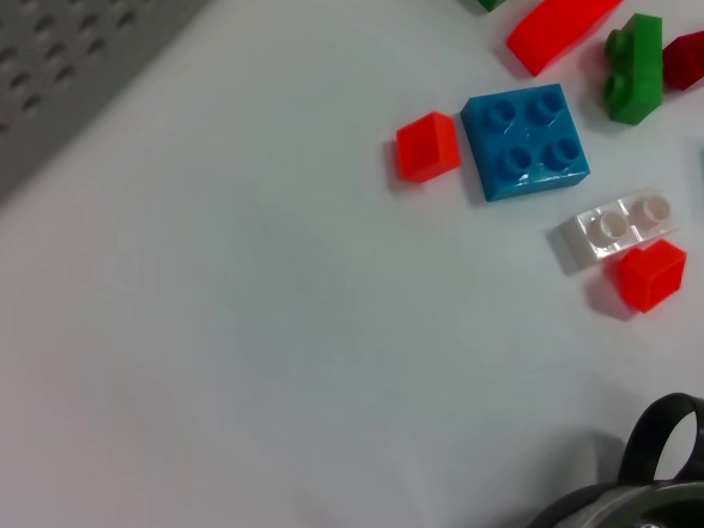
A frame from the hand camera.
Query: dist the spot at pixel (x=578, y=243) to the spot at pixel (x=29, y=62) (cm)? Leave out the unit.
Result: 15.8
Query: dist the spot at pixel (x=507, y=487) to the spot at pixel (x=515, y=190) (cm)? Leave out the unit.
Result: 8.7
Query: dist the spot at pixel (x=467, y=353) to the spot at pixel (x=198, y=24) (cm)? Leave out the unit.
Result: 12.8
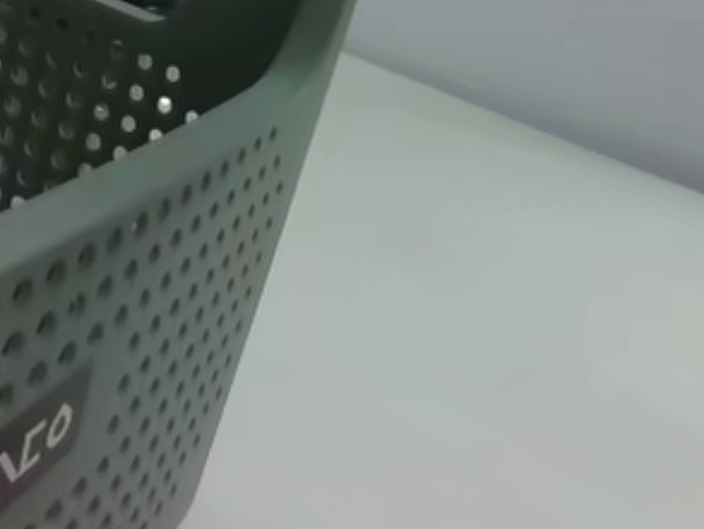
Query: dist the spot at pixel (x=356, y=323) to the spot at pixel (x=270, y=135) (cm)? Leave out the unit.
Result: 24.9
Query: dist the spot at pixel (x=678, y=8) to the spot at pixel (x=342, y=434) (cm)? Leave out the unit.
Result: 43.7
Query: dist the spot at pixel (x=438, y=82) to the spot at pixel (x=690, y=1) (cm)? Leave out the unit.
Result: 15.5
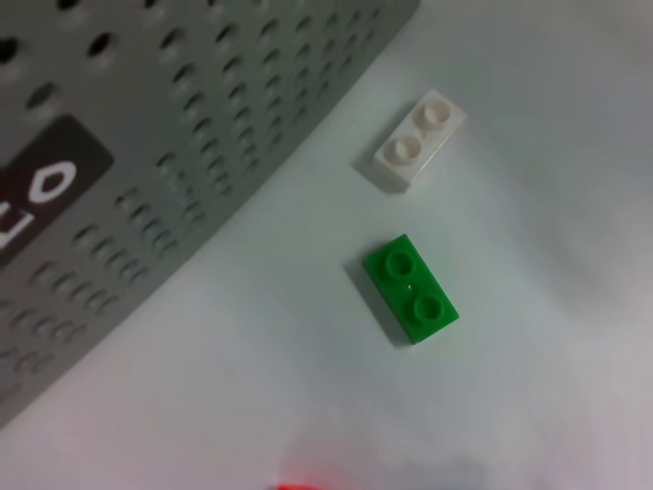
Query: dist the spot at pixel (x=179, y=144) to the spot at pixel (x=351, y=437) (cm)? Leave out the unit.
Result: 11.0
Query: dist the spot at pixel (x=348, y=312) to the spot at pixel (x=334, y=383) (cm)? Leave out the unit.
Result: 2.2
Query: dist the spot at pixel (x=570, y=341) to the spot at pixel (x=281, y=401) (cm)? Leave out the unit.
Result: 9.4
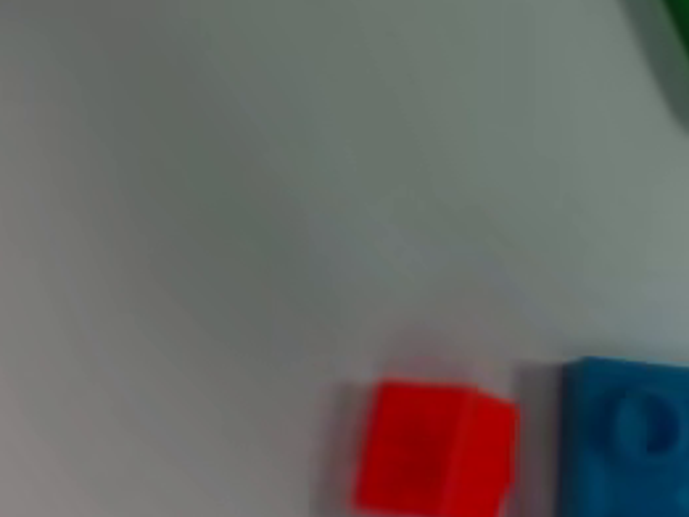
Query: dist the spot at pixel (x=344, y=346) to the spot at pixel (x=513, y=468) (cm)? Leave out the unit.
Result: 2.6
Query: dist the spot at pixel (x=339, y=14) to the spot at pixel (x=500, y=220) (cm)? Leave out the unit.
Result: 3.4
Query: dist the spot at pixel (x=289, y=457) to the spot at pixel (x=257, y=278) (cm)? Leave out the unit.
Result: 2.2
